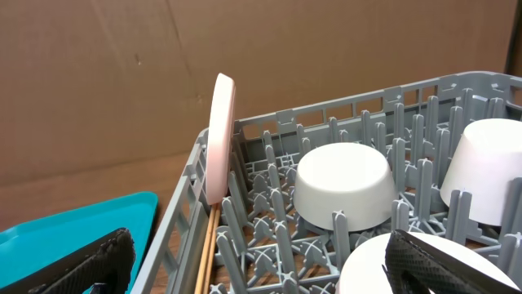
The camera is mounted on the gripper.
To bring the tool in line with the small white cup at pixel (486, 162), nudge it right.
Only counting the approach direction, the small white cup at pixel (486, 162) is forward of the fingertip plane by 140 millimeters.
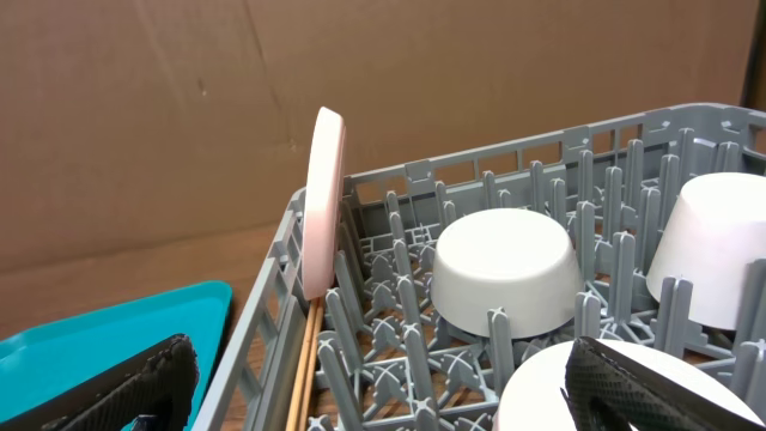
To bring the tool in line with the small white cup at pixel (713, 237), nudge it right.
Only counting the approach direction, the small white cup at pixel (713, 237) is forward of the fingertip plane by 140 millimeters.
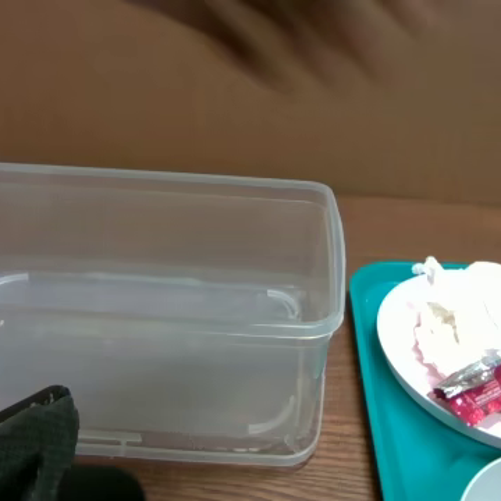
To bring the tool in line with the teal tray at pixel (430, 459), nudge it right.
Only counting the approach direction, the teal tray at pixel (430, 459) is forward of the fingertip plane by 118 millimeters.
